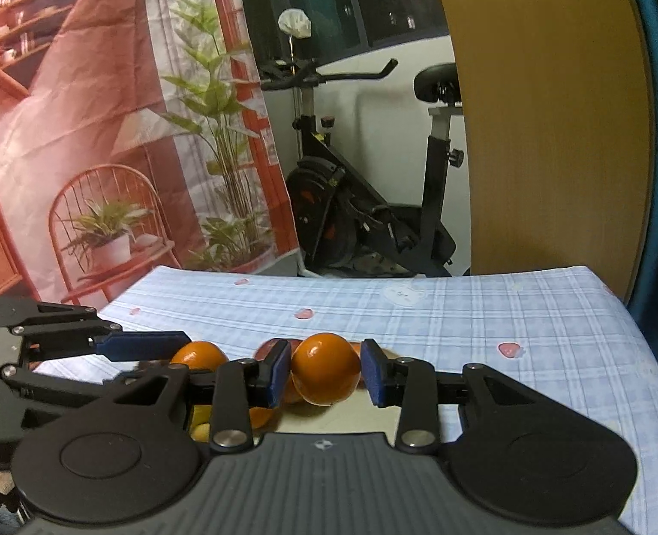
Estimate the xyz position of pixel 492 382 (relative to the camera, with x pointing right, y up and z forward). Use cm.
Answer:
(4.8, -3.3, 8.1)

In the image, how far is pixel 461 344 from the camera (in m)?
0.314

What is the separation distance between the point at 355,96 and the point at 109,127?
0.980 metres

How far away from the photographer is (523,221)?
43.6 cm

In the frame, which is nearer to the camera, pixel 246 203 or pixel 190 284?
pixel 190 284

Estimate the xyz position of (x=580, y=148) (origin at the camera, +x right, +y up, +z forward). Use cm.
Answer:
(34.2, 16.2, 31.3)

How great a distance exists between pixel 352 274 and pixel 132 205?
91.6 centimetres

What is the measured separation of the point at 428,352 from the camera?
317mm

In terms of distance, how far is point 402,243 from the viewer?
41.01 inches

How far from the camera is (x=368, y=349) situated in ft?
0.410

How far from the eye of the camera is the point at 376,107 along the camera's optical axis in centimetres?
119.9

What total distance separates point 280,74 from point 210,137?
0.352 meters

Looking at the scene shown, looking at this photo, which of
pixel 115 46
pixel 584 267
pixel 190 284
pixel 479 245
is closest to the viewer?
pixel 584 267

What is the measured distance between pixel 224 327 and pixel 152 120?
0.808 metres

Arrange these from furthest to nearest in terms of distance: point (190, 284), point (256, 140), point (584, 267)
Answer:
point (256, 140) > point (190, 284) > point (584, 267)

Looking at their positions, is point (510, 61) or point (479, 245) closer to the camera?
point (510, 61)

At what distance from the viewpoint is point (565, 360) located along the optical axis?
24.9 cm

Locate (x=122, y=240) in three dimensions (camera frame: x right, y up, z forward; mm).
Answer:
(-665, 87, 882)

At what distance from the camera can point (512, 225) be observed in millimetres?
456

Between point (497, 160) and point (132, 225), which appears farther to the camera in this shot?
point (132, 225)

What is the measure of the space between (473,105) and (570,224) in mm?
231

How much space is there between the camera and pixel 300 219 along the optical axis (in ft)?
4.507

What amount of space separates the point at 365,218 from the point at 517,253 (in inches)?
19.06
